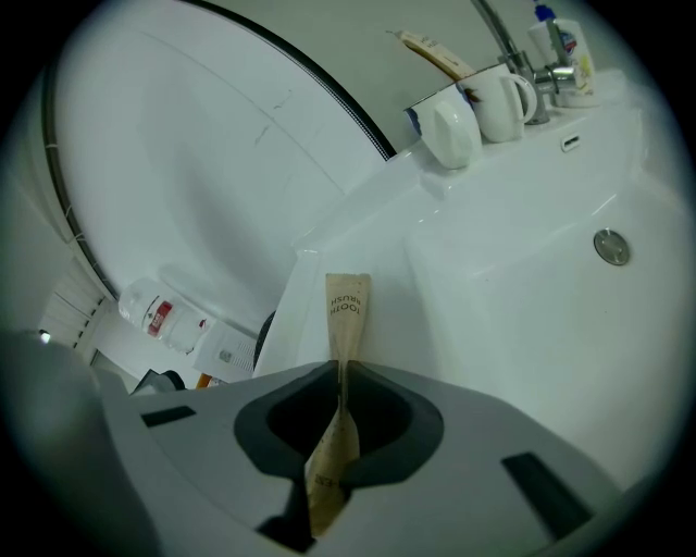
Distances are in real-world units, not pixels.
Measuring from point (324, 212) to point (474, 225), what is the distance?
0.848 ft

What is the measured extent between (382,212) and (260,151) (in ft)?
0.805

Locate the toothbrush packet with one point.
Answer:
(346, 309)

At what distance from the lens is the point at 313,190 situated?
284 mm

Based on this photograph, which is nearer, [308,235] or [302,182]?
[302,182]

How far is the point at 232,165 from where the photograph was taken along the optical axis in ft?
0.818

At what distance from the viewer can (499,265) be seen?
0.163 metres

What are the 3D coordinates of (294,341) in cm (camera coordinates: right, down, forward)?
(-6.5, 7.7, 19.0)

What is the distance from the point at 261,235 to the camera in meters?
0.370

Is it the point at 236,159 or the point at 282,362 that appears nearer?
the point at 282,362

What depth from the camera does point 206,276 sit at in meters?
0.532

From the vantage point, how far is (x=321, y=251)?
305mm

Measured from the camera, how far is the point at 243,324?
81.2cm

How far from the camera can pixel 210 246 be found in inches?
16.26

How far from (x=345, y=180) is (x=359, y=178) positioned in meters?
0.025

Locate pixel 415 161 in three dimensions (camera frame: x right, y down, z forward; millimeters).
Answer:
(103, -175, 206)

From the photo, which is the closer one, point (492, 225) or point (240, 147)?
point (492, 225)

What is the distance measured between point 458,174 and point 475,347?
7.73 inches
